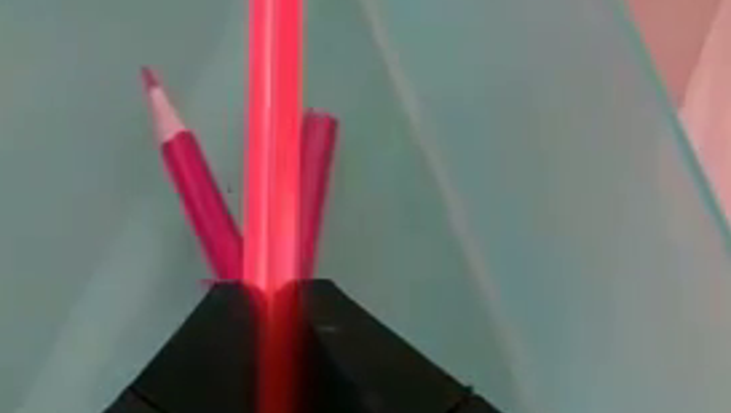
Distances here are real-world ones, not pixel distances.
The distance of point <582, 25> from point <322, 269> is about 8 cm.
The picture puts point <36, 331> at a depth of 16 cm.
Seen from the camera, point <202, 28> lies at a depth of 18 cm.
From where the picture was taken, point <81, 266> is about 17 cm away.
